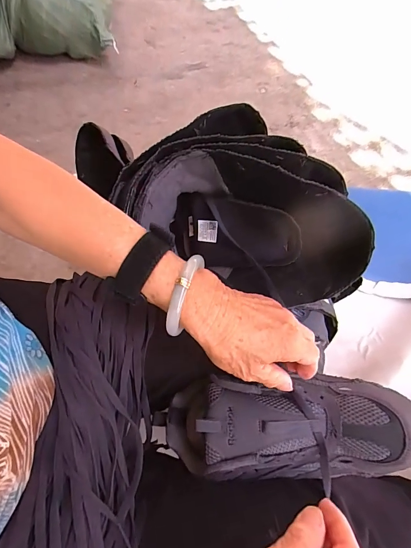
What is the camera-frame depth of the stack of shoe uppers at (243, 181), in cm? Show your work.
Edge pixels: (159, 141), (358, 288)
True size across the line of sight ≈ 28.4 cm
Size in the image = √((358 − 159)² + (288 − 141)²) = 247 px
Focal length ≈ 320 px
Distance from the camera = focal length × true size / size in the image = 320 × 28.4 / 247 = 36.8 cm
